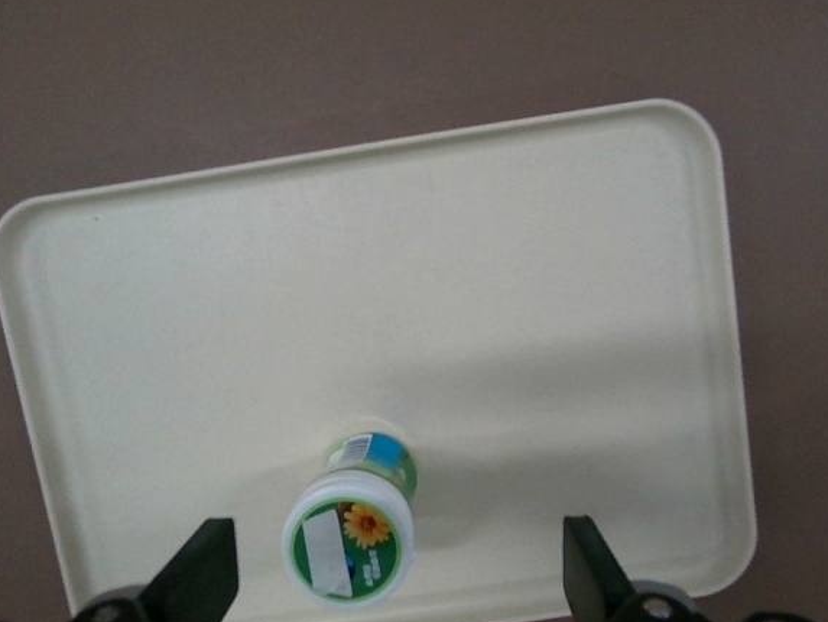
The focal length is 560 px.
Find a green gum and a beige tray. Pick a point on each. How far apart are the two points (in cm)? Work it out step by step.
Green gum: pixel (347, 538), depth ≈ 22.9 cm
Beige tray: pixel (402, 271), depth ≈ 29.8 cm
Offset across the image ≈ 11.9 cm
Depth offset = 29.8 - 22.9 = 6.9 cm
Distance = sqrt(offset across the image^2 + depth offset^2) = sqrt(11.9^2 + 6.9^2) = 13.8 cm
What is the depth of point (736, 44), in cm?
28.7
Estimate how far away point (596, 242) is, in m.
0.30
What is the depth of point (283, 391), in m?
0.30
